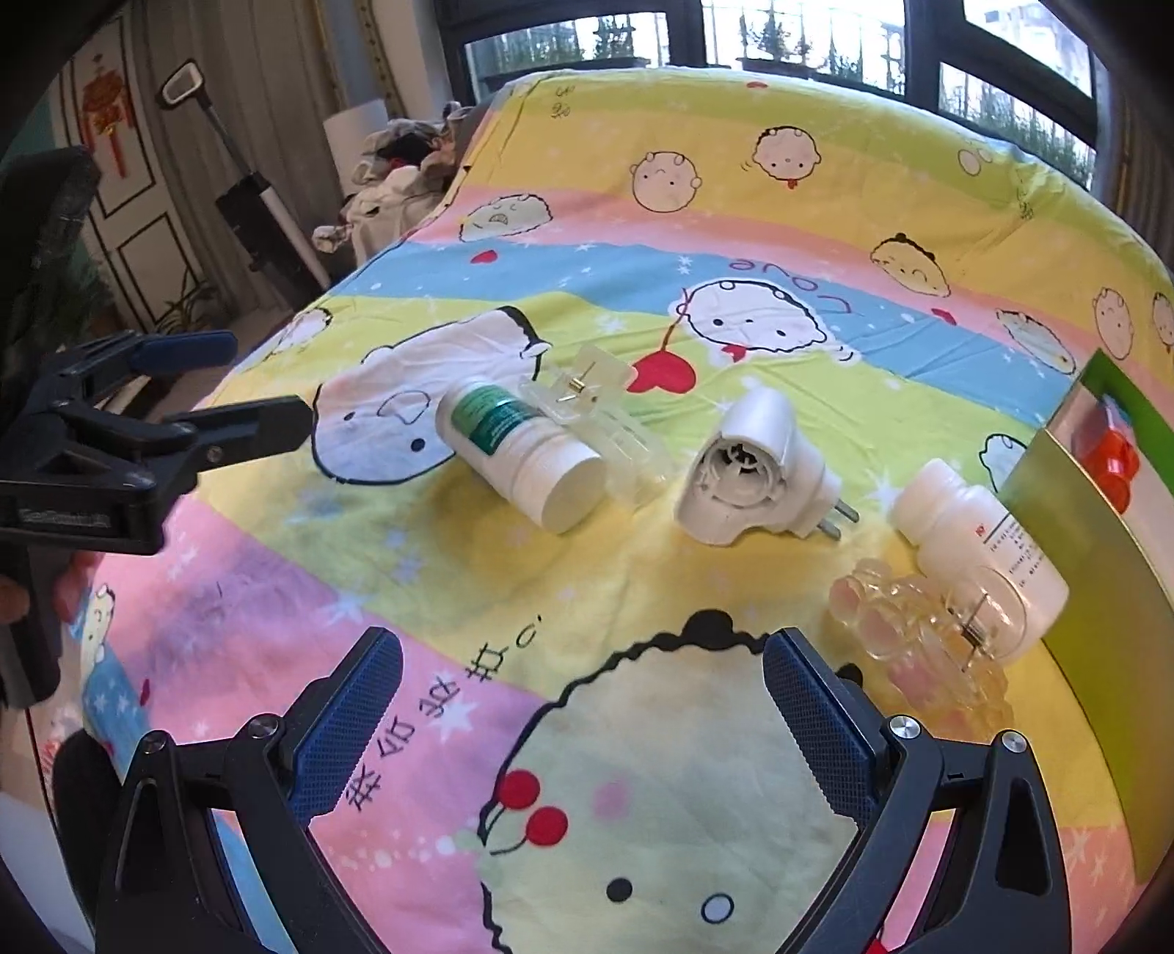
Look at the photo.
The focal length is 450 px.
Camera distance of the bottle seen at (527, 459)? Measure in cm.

approximately 17.0 centimetres

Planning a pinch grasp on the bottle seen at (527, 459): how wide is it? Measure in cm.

approximately 3.5 centimetres

